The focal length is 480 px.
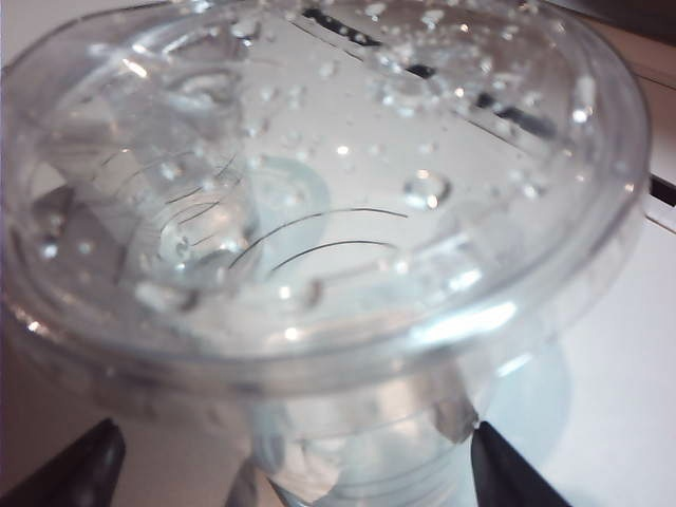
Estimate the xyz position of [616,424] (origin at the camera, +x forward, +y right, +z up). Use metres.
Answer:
(0.173, 0.098, -0.062)

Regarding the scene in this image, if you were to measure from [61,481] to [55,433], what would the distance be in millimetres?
121

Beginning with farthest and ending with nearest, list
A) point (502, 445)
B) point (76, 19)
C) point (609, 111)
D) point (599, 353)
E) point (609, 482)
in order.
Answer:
point (76, 19) > point (609, 111) > point (599, 353) > point (609, 482) > point (502, 445)

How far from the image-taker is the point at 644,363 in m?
0.19

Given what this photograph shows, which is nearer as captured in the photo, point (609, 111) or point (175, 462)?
point (175, 462)

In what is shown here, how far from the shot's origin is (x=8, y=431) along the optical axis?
0.18 meters

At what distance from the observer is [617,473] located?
6.41 inches

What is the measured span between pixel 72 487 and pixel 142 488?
0.312 feet

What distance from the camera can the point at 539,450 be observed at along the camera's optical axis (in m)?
0.17

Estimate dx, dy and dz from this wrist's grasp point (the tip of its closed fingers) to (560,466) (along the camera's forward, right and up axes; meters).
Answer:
(0.071, 0.083, -0.037)

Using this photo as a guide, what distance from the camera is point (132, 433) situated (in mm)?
173

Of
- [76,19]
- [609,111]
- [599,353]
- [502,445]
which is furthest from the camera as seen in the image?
[76,19]

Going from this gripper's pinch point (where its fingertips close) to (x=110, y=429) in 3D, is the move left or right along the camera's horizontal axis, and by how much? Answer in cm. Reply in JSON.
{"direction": "left", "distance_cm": 3.5}

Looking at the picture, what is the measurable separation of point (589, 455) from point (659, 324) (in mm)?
66

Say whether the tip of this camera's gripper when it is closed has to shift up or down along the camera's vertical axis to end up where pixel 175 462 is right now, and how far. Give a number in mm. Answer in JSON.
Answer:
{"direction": "down", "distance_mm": 34}

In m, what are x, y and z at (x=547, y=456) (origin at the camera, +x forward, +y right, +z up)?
(0.169, 0.071, -0.072)

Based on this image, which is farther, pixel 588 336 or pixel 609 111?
pixel 609 111

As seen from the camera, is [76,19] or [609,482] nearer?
[609,482]

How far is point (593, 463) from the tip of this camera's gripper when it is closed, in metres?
0.12

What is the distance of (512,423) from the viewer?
17.7 cm

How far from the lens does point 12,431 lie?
179 mm

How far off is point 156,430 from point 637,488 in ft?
0.54

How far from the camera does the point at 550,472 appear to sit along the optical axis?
0.17 meters

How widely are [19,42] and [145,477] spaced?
491mm

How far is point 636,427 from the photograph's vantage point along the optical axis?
0.564 feet

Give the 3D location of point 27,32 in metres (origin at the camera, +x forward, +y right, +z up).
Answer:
(0.490, -0.323, 0.225)

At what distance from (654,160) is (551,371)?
146 millimetres
